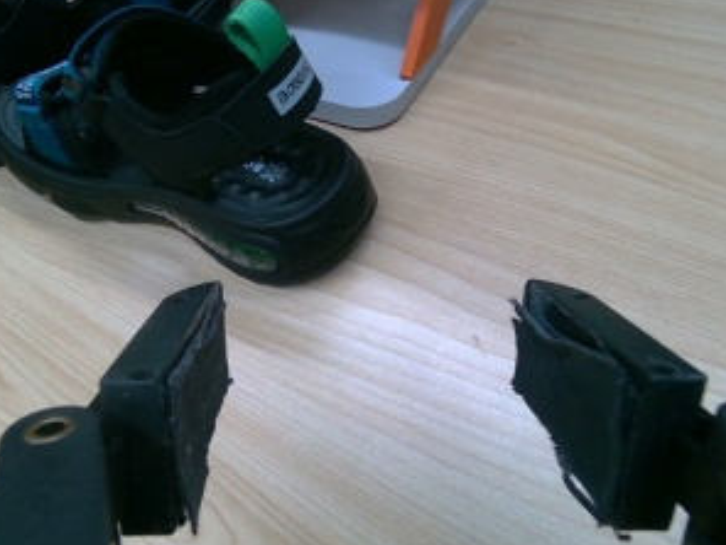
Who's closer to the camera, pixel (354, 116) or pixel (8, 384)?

Pixel (8, 384)

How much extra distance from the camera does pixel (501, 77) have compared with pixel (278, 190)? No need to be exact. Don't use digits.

Nine centimetres

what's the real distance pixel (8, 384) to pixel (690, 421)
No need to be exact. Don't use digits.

Twenty-two centimetres

